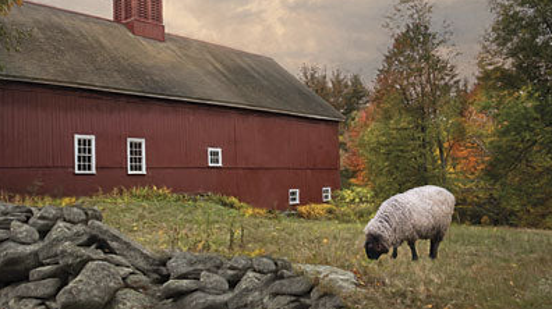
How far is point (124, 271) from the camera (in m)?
8.203
